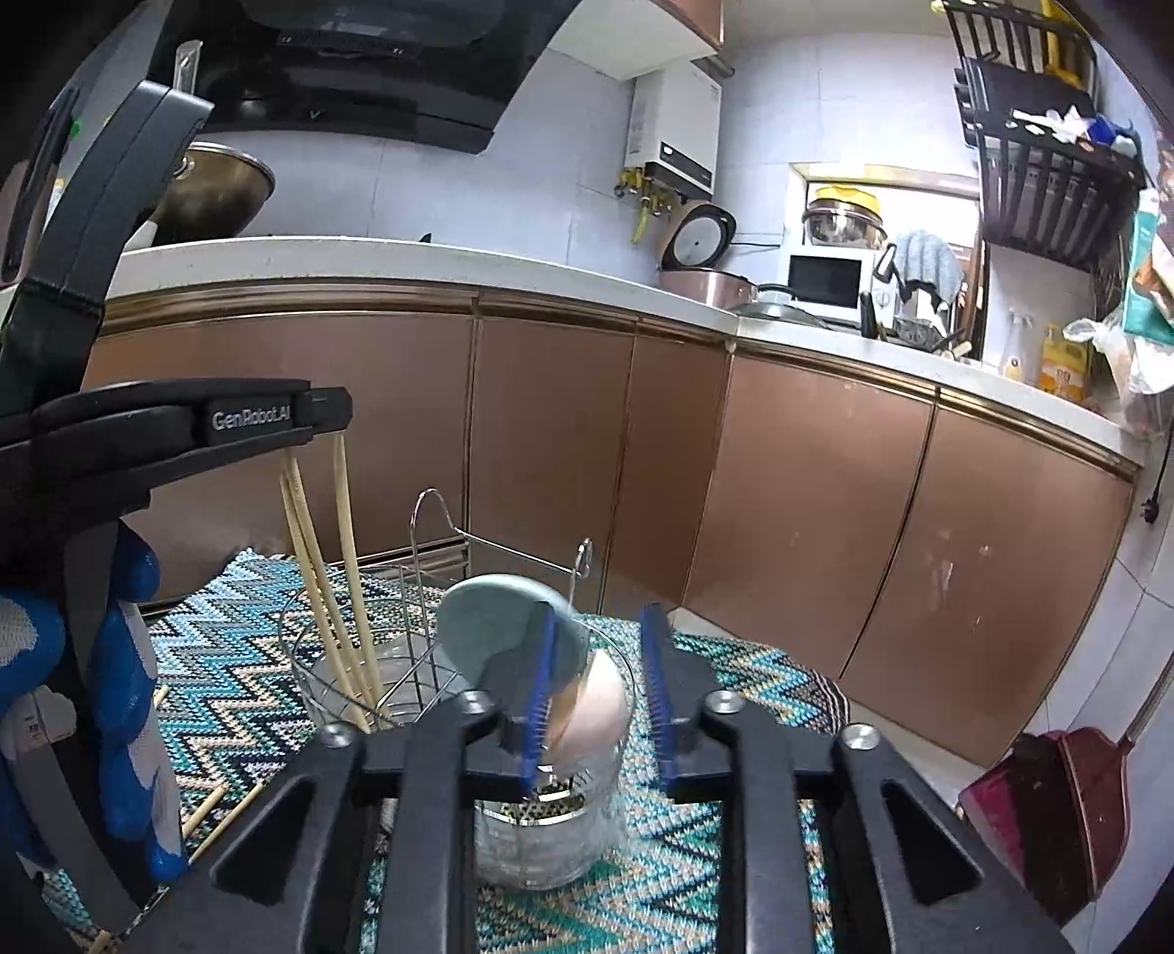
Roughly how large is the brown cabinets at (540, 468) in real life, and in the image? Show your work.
Actual size ≈ 34.8 cm
Endpoints: (531, 553), (557, 325)
Size in pixels = √((557 - 531)² + (553 - 325)²) = 229 px
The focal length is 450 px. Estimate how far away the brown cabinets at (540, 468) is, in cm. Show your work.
Distance from the camera = focal length · actual size / size in pixels = 450 · 34.8 / 229 = 68.4 cm
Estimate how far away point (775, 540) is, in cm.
90.4
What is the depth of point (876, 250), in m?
1.051
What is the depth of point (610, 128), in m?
1.082
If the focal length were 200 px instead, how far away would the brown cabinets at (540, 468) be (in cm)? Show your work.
Distance from the camera = focal length · actual size / size in pixels = 200 · 34.8 / 229 = 30.4 cm
